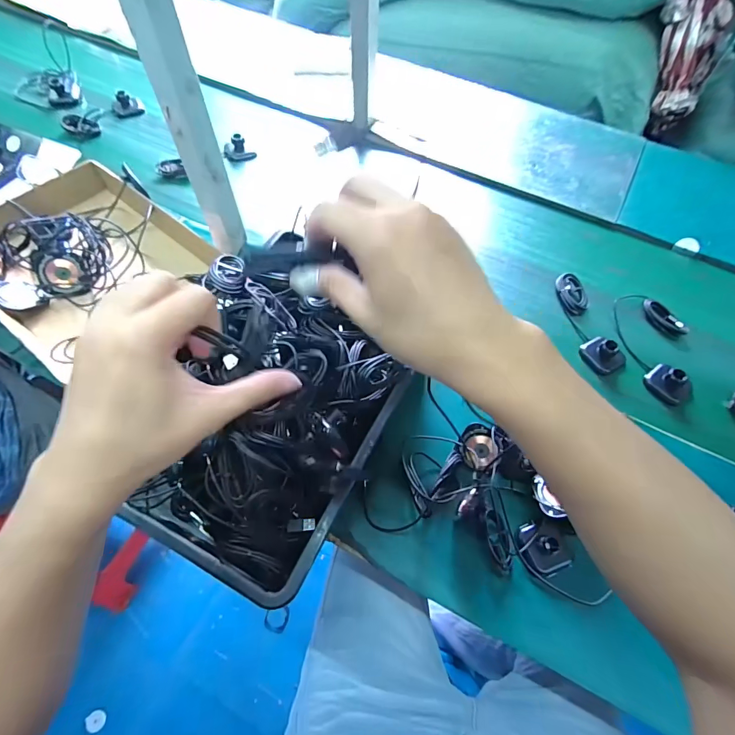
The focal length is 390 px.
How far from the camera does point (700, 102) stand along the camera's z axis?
4.232 feet

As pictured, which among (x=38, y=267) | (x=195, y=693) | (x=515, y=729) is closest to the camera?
(x=515, y=729)

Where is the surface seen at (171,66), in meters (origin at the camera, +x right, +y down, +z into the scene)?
(-0.208, -0.320, 0.447)

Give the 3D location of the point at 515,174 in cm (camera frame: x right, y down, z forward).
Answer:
(30.9, -39.5, 81.8)

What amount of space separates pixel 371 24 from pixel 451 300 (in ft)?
2.638

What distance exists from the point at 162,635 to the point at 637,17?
89.99 inches

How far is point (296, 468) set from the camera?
0.386m

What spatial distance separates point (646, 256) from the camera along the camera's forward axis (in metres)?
0.697

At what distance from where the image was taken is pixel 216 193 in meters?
0.576

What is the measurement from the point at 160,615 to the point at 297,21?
2.167 meters

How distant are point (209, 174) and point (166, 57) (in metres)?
0.131

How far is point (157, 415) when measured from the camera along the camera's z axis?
20.8 centimetres

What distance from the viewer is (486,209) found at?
0.760 m

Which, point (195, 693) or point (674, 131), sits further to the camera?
point (674, 131)

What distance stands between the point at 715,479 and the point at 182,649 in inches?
48.64

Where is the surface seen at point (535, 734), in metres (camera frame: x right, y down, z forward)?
(0.214, 0.466, 0.468)

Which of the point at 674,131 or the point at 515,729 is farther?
the point at 674,131

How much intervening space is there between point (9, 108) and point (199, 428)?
108.6 centimetres

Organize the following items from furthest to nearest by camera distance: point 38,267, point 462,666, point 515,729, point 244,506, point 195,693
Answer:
point 195,693
point 462,666
point 38,267
point 515,729
point 244,506

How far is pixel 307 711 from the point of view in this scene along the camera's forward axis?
0.476 m

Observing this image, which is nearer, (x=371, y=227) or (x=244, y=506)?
(x=371, y=227)

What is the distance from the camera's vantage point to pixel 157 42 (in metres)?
0.427

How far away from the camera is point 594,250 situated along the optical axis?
695 millimetres
